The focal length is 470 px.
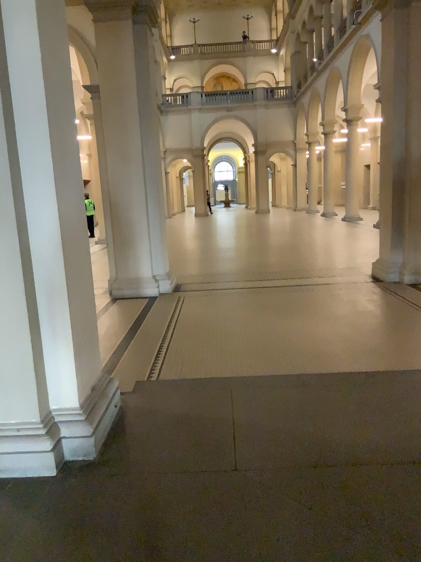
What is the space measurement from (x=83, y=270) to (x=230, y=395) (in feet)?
4.74

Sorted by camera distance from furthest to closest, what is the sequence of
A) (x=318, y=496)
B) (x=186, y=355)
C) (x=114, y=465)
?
(x=186, y=355)
(x=114, y=465)
(x=318, y=496)

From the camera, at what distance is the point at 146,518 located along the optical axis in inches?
86.7

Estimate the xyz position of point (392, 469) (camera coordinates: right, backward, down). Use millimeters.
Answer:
(974, -2480, 1037)

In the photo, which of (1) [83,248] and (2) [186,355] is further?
(2) [186,355]

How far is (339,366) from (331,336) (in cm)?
66

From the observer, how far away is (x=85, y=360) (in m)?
2.95

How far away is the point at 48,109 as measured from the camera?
251 cm

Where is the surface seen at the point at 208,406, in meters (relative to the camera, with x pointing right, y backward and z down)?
(-0.01, -3.34, 0.94)

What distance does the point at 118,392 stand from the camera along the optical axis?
11.7 feet

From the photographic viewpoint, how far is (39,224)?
2.54 metres

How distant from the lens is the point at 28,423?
2.66 m

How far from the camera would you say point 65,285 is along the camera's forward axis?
2.74 meters

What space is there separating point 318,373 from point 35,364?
2.26 m

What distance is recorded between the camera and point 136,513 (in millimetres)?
2238

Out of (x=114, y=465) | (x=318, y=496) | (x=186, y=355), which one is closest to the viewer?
(x=318, y=496)

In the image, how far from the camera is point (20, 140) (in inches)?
94.7

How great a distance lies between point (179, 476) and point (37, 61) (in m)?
2.32

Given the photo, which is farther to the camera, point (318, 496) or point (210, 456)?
point (210, 456)

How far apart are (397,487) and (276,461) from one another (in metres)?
0.63

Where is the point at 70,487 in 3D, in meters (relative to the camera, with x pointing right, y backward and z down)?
(-0.74, -2.48, 1.13)

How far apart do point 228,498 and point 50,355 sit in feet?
4.17

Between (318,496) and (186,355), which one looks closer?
(318,496)
